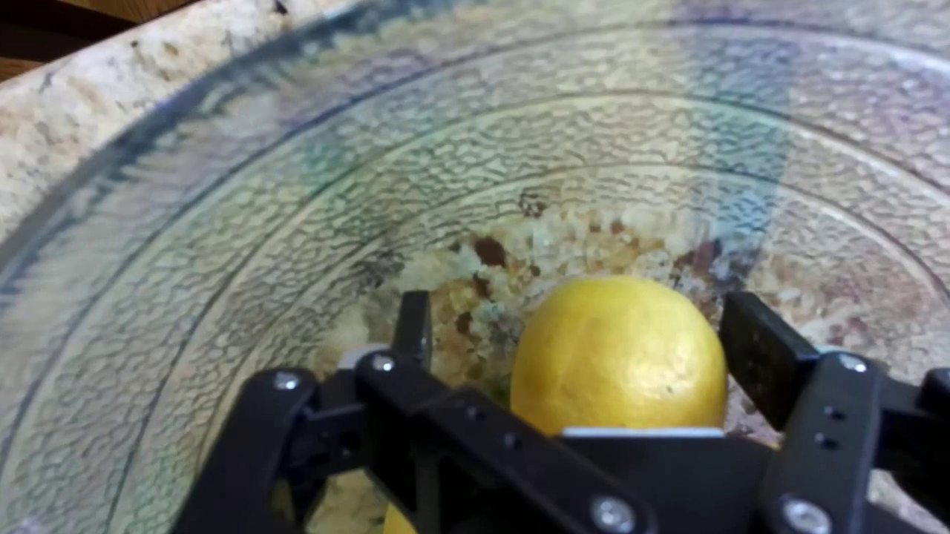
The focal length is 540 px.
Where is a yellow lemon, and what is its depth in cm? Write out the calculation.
Position in the image: (620, 355)
Endpoints: (514, 358), (722, 350)
Size in pixels = sqrt((722 - 514)**2 + (358 - 350)**2) = 208 px
Real size ~ 5.2 cm
Distance from the camera = focal length * real size / size in pixels = 540 * 5.2 / 208 = 13.5 cm
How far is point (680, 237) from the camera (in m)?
0.181
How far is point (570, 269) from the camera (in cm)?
18.3
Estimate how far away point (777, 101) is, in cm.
10.9
